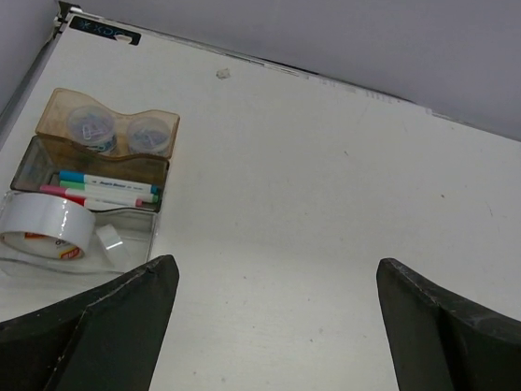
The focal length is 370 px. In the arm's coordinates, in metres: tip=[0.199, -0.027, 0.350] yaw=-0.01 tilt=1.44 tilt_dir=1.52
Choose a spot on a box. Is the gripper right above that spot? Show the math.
Box: pixel (137, 169)
Spot straight below the gripper: (190, 379)
Offset right in the picture ~ -0.110 m
Offset up in the picture ~ 0.250 m
Picture right, in the arm's axes = (cos(yaw), sin(yaw)) = (cos(-0.01), sin(-0.01)) = (1.000, -0.010)
Picture up, in the arm's axes = (-sin(yaw), cos(yaw)) = (0.010, 1.000)
Move = offset right * picture right + offset up * picture up = -0.110 * (1.000, -0.010) + 0.250 * (0.010, 1.000) = (-0.107, 0.251) m
New position = tip + move = (0.199, -0.027) + (-0.107, 0.251) = (0.092, 0.224) m
Length of the move = sqrt((-0.107)**2 + 0.251**2) = 0.273 m
Lined up (within 0.02 m)? 0.273 >= 0.02, so no
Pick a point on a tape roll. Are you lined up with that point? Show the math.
Tape roll: pixel (44, 229)
Spot straight below the gripper: (190, 379)
Offset right in the picture ~ -0.172 m
Offset up in the picture ~ 0.120 m
Picture right, in the arm's axes = (cos(yaw), sin(yaw)) = (cos(-0.01), sin(-0.01)) = (1.000, -0.010)
Picture up, in the arm's axes = (-sin(yaw), cos(yaw)) = (0.010, 1.000)
Move = offset right * picture right + offset up * picture up = -0.172 * (1.000, -0.010) + 0.120 * (0.010, 1.000) = (-0.171, 0.122) m
New position = tip + move = (0.199, -0.027) + (-0.171, 0.122) = (0.028, 0.095) m
Length of the move = sqrt((-0.171)**2 + 0.122**2) = 0.210 m
Lined up (within 0.02 m)? 0.210 >= 0.02, so no
